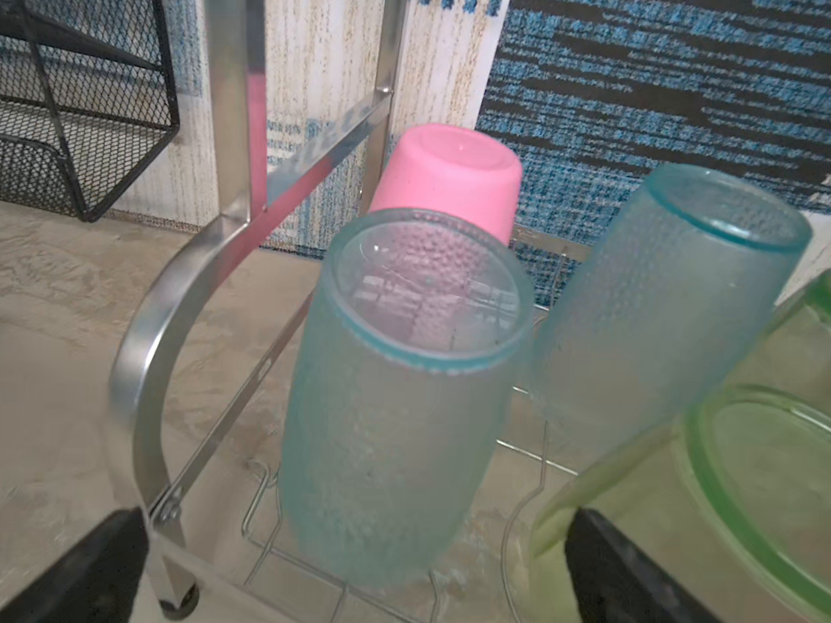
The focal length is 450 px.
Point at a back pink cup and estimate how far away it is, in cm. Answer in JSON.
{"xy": [453, 171], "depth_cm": 19.1}
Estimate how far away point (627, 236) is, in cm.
18.7
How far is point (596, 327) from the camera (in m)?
0.201
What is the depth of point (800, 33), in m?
0.278
